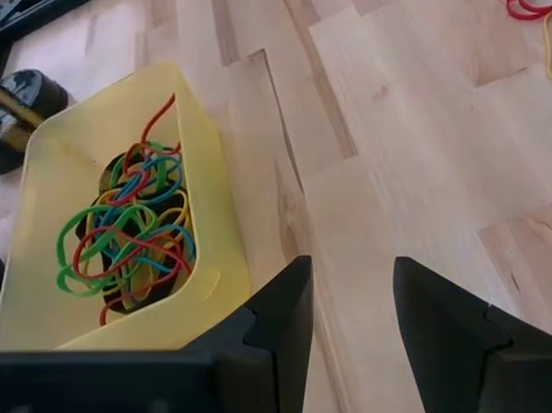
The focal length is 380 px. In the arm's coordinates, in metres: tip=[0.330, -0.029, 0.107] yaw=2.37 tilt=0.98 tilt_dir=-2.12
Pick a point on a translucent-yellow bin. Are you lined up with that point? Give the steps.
Translucent-yellow bin: pixel (46, 319)
Going straight down, the gripper lands at: (406, 351)
Offset right in the picture: about -0.199 m
Offset up in the picture: about 0.023 m
Picture right, in the arm's axes = (cos(yaw), sin(yaw)) = (cos(2.37), sin(2.37)) = (-0.717, 0.697)
Picture up, in the arm's axes = (-sin(yaw), cos(yaw)) = (-0.697, -0.717)
Move = offset right * picture right + offset up * picture up = -0.199 * (-0.717, 0.697) + 0.023 * (-0.697, -0.717) = (0.127, -0.155) m
New position = tip + move = (0.330, -0.029) + (0.127, -0.155) = (0.457, -0.184) m
Length of the move = sqrt(0.127^2 + (-0.155)^2) = 0.200 m
Lined up (within 0.02 m)? 0.200 >= 0.02, so no
